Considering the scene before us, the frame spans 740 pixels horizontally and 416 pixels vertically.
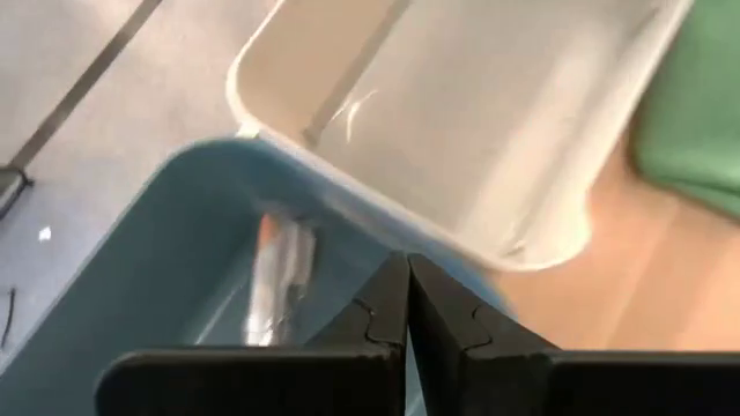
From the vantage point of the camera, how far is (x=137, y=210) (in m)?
0.131

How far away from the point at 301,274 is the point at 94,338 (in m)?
0.086

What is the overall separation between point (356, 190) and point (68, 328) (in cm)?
11.5

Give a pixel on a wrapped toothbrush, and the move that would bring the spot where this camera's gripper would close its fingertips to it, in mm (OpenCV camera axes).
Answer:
(279, 283), offset (-54, 15, 68)

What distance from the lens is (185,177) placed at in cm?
13.9

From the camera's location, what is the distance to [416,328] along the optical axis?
87 millimetres

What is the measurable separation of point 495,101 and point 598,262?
0.099 meters

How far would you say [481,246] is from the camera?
0.186 m

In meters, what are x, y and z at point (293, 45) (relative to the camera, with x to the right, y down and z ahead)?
(-0.033, -0.069, 0.156)

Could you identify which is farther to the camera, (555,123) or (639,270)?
(555,123)

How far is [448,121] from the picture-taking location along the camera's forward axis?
20.6cm

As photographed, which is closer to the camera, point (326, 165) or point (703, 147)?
point (326, 165)

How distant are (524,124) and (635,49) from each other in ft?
0.217

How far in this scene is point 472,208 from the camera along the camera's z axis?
192mm

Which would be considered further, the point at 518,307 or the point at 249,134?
the point at 518,307

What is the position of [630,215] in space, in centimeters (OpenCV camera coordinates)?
(12.7, 0.2, 18.2)

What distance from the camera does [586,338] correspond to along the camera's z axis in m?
0.171

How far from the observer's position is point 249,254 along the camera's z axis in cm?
19.7
